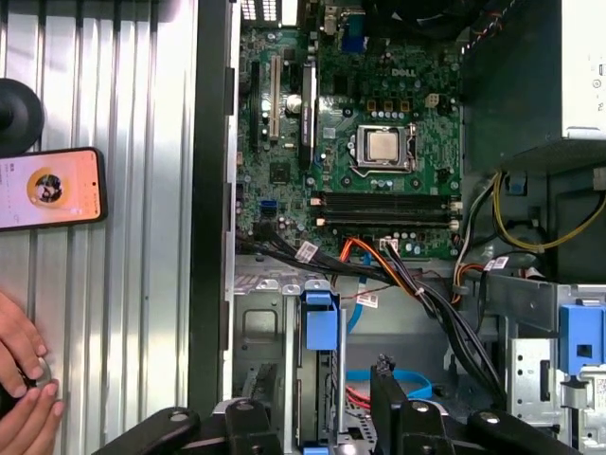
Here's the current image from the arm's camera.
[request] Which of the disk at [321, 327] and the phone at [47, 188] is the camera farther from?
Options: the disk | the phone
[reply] the phone
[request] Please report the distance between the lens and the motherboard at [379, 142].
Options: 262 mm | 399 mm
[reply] 399 mm
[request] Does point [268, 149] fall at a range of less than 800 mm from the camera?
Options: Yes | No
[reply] Yes
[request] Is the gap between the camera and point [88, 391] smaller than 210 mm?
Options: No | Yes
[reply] No
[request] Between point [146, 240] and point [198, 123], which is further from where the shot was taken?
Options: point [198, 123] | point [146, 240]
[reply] point [146, 240]
